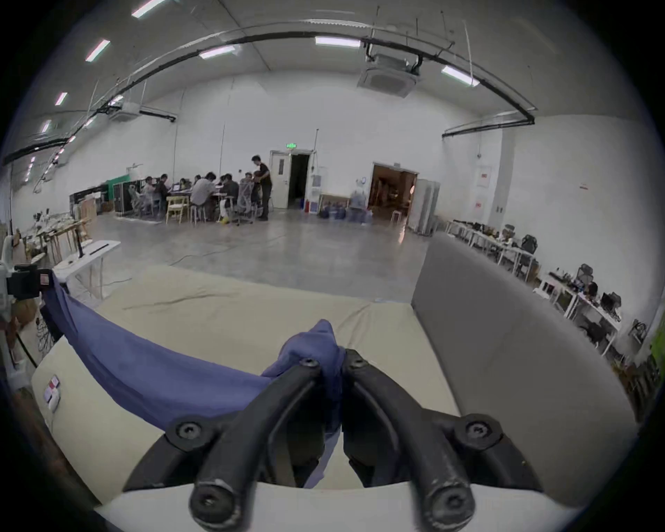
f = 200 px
Please tell me the depth of pixel (268, 147) as seen from the camera.
Answer: Looks like 5.72 m.
Which one is deeper in the image, pixel (346, 190) or pixel (181, 248)?
Answer: Pixel (346, 190) is further away.
please estimate depth for pixel (388, 177)
Answer: Looks like 6.76 m.
